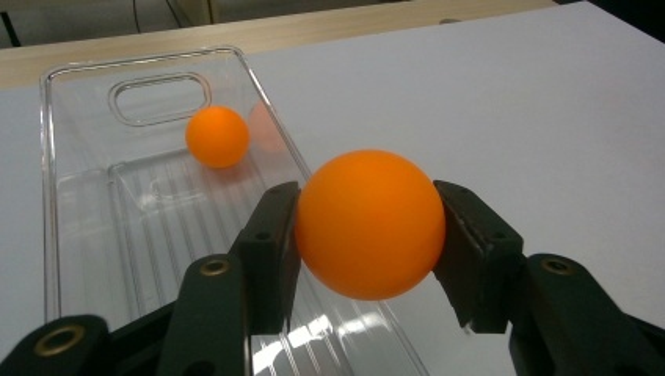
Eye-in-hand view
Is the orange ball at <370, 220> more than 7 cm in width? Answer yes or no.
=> No.
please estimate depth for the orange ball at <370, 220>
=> ~67 mm.
